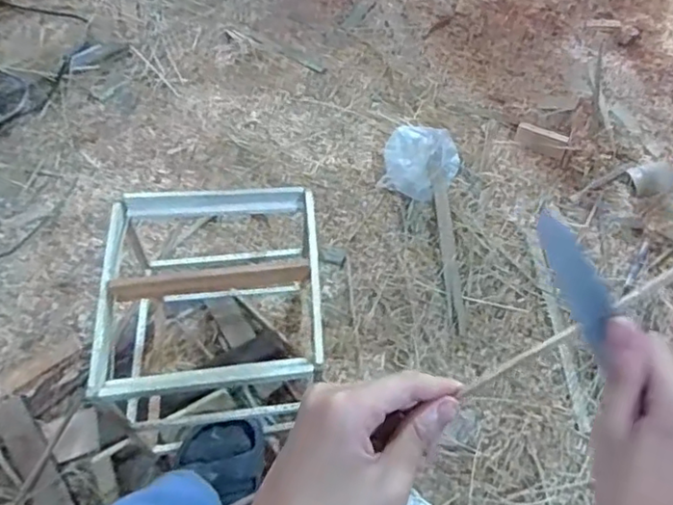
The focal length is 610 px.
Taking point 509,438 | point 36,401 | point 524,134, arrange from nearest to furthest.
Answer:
point 509,438
point 36,401
point 524,134

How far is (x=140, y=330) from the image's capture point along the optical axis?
81.0cm

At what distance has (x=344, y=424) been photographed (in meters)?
0.325

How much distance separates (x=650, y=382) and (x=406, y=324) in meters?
0.677

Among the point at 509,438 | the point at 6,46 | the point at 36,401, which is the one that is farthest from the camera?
the point at 6,46

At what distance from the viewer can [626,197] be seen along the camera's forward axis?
1060 millimetres

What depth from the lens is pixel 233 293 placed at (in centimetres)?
101.8

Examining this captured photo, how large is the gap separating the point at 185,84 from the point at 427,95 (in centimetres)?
49.8

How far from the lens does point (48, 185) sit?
46.30 inches

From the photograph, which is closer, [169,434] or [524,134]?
[169,434]

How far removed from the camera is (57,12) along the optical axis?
4.541 feet

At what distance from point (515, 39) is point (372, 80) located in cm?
31.5

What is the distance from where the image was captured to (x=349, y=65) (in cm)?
124.6

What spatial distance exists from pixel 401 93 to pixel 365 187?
23.5 centimetres

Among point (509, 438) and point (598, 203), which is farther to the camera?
point (598, 203)

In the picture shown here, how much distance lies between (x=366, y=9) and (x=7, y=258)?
815mm

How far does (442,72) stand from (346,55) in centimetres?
20.6

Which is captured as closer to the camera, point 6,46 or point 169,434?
point 169,434

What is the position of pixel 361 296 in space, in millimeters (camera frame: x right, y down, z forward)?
(49, 67, 1029)

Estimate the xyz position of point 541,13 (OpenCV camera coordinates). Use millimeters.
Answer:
(434, -504, 1188)

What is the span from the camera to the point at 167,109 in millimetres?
1247

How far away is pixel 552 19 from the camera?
118.1cm

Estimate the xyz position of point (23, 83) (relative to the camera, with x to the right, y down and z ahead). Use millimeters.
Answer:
(-598, -339, 1268)
